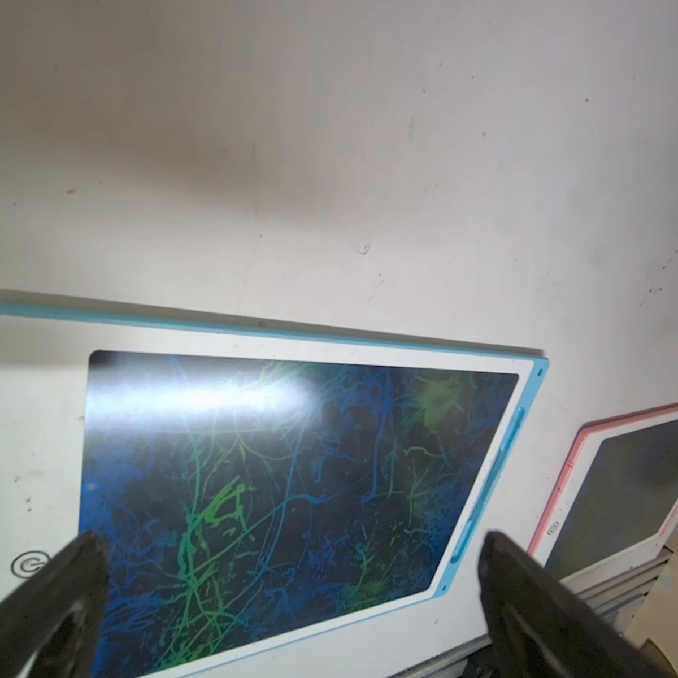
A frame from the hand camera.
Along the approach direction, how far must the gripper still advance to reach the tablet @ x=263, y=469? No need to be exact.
0.07 meters from the fingertips.
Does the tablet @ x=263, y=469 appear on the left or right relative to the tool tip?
Going by the photo, left.
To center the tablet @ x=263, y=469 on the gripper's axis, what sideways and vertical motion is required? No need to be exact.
Move the gripper 0.01 meters to the left and 0.05 meters down.
